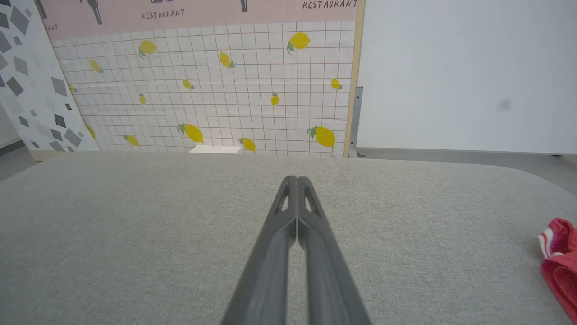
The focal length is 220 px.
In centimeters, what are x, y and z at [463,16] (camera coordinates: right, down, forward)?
(63.5, -53.5, 79.3)

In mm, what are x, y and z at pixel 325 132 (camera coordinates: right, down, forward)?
(147, -121, 909)

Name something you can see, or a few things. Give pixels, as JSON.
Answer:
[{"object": "garment", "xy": [558, 259]}]

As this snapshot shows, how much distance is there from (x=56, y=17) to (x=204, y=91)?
0.68m

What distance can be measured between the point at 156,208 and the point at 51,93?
49.91 inches

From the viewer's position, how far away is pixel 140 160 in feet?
1.46

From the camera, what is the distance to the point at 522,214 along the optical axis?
0.28m

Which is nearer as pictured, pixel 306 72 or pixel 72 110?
pixel 306 72

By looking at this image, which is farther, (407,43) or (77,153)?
(407,43)

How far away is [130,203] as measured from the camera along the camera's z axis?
0.31 m

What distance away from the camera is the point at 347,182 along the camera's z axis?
0.35 metres

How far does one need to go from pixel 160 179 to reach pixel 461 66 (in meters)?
1.11

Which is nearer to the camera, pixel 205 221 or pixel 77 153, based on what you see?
pixel 205 221

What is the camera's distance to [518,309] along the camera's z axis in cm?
17.5

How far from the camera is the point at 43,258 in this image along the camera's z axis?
0.23 m

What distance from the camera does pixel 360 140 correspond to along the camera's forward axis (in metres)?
1.09

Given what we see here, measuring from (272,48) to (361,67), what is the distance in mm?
386

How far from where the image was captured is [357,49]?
758mm
